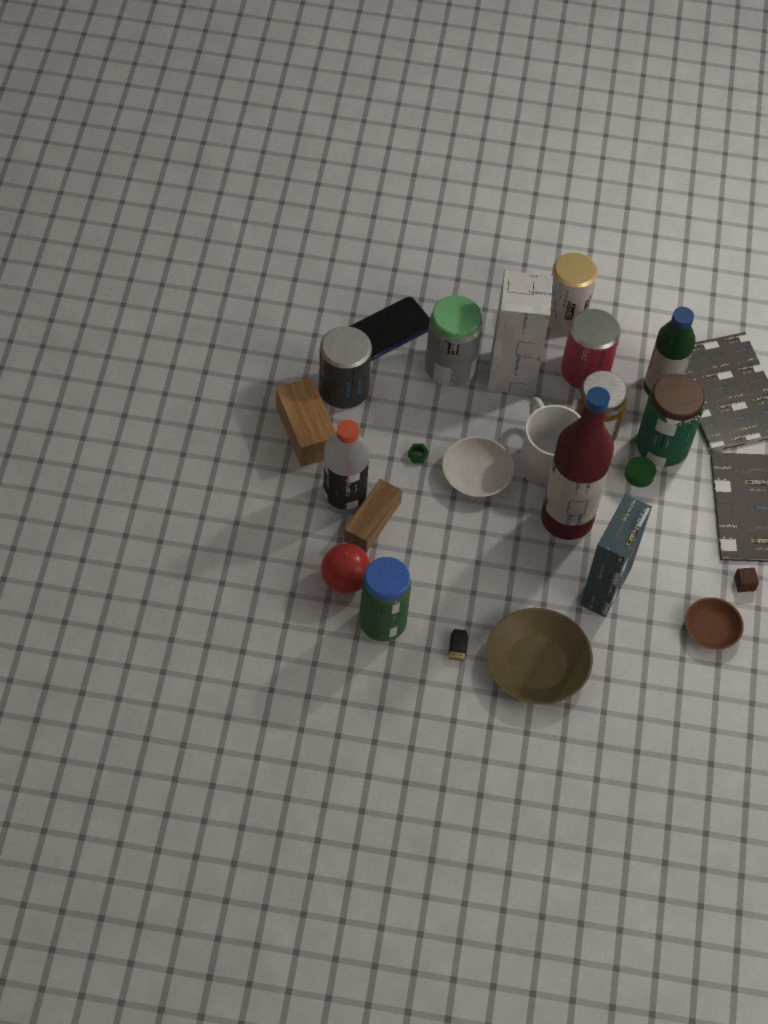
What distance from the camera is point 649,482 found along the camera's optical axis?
2.595m

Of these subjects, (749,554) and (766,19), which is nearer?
(749,554)

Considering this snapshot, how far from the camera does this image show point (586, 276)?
264.1 cm

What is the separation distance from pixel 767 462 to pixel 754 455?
2.1cm

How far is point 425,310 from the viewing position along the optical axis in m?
2.748

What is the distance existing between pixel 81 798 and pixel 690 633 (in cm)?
84.4

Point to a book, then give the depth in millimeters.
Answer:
(730, 391), 2681 millimeters

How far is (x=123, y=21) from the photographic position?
9.959 ft

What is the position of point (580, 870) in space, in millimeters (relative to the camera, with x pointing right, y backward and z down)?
(250, -2296, 456)

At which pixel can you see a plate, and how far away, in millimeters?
(539, 656), 2447 millimeters

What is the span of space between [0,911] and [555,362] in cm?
113.1

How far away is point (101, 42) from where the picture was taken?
9.869ft

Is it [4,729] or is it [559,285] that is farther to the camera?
[559,285]

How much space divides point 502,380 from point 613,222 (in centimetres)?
38.5

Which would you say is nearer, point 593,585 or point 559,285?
point 593,585

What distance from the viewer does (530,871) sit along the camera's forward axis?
7.522ft

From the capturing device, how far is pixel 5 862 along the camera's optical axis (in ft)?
7.440

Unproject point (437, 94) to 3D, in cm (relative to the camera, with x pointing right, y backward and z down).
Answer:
(8.8, -298.1, -69.0)

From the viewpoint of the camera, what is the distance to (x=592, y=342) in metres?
2.594
